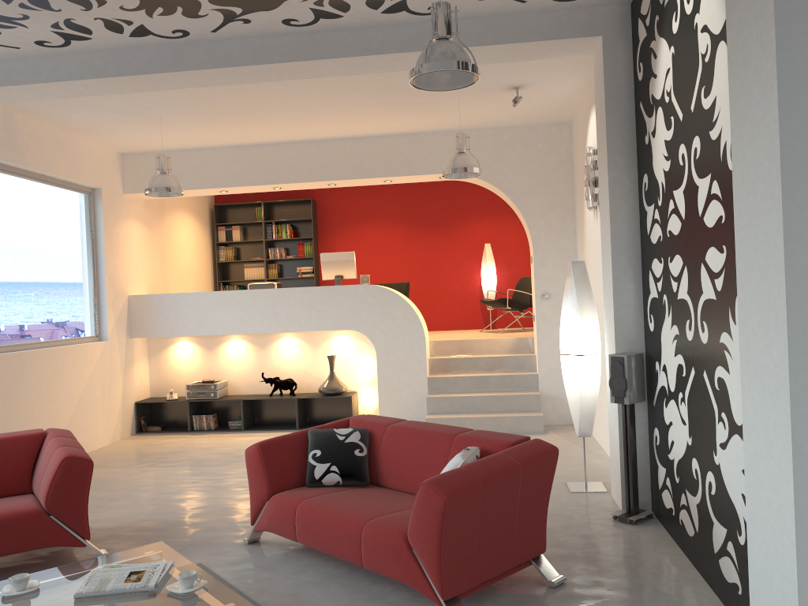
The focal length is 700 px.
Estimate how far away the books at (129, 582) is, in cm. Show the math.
Opposite edges: (74, 598), (173, 562)
True size ≈ 48.8 cm
Apparent size = sqrt((173 - 74)^2 + (598 - 562)^2) = 105 px
Depth = focal length * true size / apparent size = 700 * 48.8 / 105 = 325.3 cm
